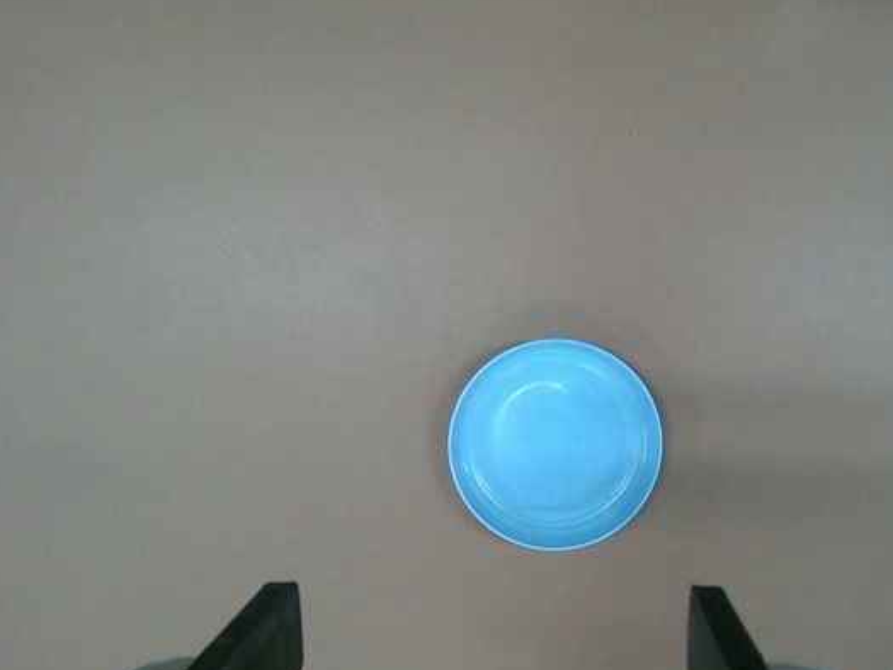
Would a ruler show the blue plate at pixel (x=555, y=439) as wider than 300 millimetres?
No.
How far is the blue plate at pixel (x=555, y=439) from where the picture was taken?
633 millimetres.
